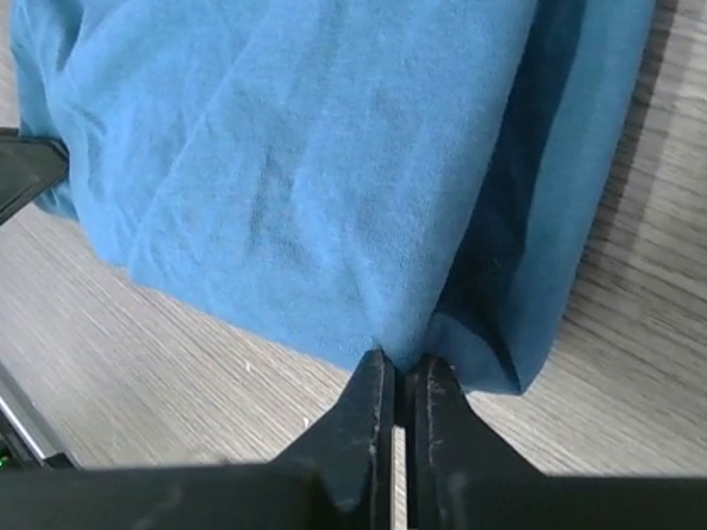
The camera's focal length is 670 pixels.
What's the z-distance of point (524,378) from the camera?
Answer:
approx. 150mm
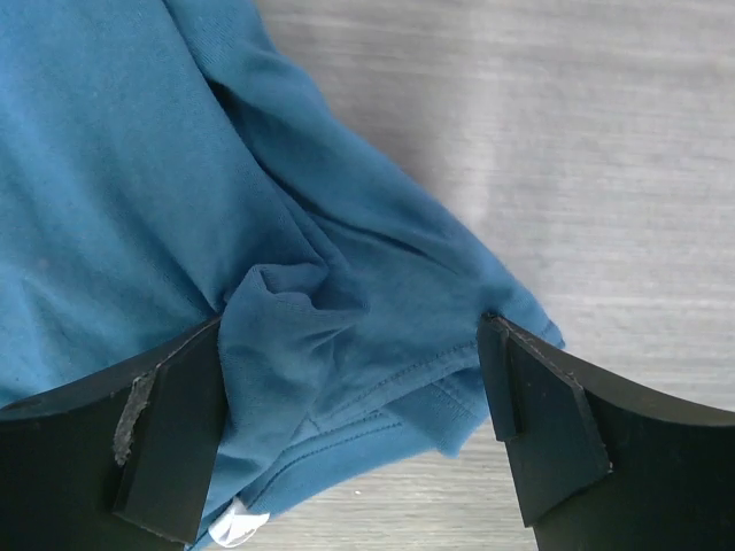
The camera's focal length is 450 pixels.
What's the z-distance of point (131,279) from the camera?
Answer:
approx. 133mm
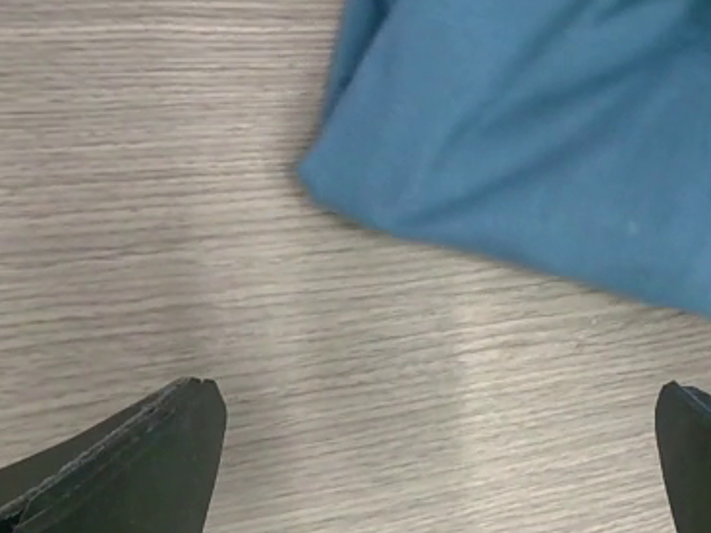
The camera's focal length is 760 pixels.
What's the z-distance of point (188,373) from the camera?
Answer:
approx. 223mm
